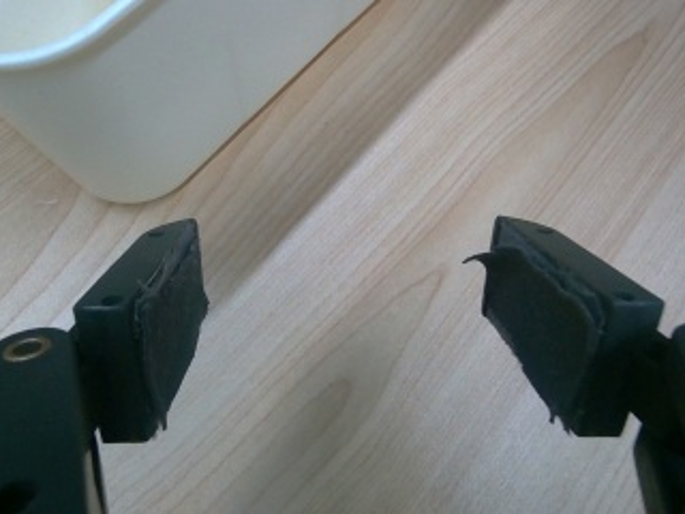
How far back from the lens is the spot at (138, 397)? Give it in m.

0.075 m

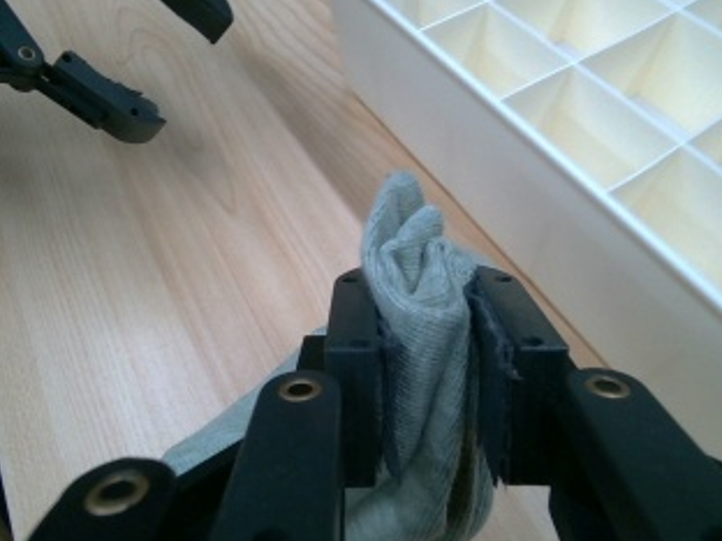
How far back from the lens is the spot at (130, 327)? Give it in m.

0.222 m

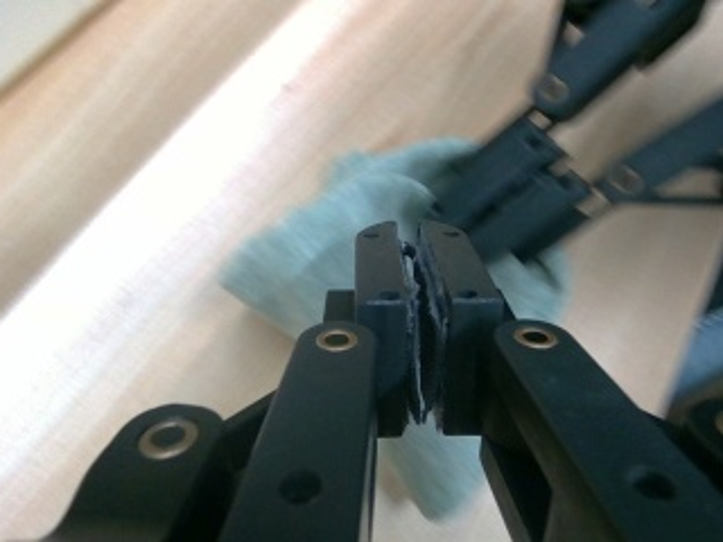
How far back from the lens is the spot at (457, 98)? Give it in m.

0.172 m

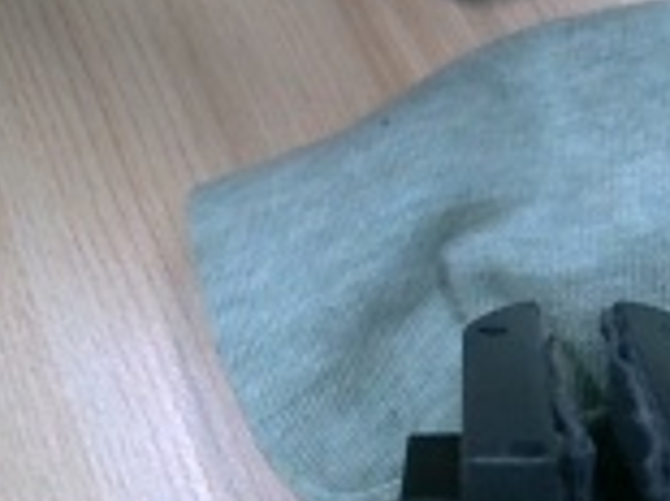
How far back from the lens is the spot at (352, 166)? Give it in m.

0.112 m

